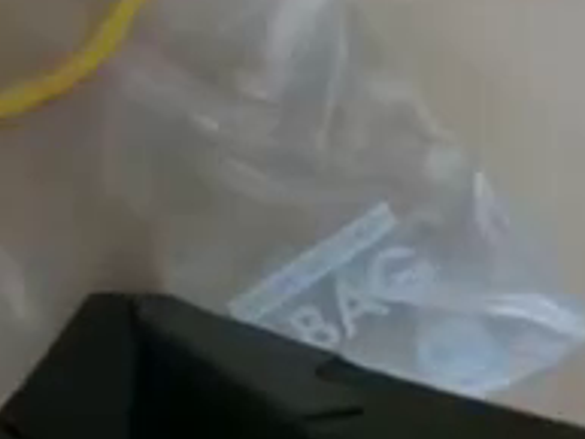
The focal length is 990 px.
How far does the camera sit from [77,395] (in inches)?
3.03

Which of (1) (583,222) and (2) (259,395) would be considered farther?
(1) (583,222)

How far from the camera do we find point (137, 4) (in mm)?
85

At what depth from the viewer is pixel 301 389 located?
0.261ft

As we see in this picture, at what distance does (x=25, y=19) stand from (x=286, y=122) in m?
0.026

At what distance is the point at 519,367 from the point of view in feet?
0.374

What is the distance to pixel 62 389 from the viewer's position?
0.254 feet

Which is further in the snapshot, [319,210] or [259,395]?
[319,210]

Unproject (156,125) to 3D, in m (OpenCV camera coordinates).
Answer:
(-0.012, -0.009, 0.090)

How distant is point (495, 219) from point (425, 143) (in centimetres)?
1.2

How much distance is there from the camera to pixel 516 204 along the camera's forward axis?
0.107 meters

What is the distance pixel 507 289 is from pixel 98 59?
50 mm

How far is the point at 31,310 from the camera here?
0.092 metres

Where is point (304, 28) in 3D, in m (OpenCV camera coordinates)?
(0.001, -0.017, 0.092)

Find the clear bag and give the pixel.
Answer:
[328, 270]

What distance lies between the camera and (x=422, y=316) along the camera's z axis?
0.353 ft

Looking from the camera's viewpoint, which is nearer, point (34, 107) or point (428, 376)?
point (34, 107)
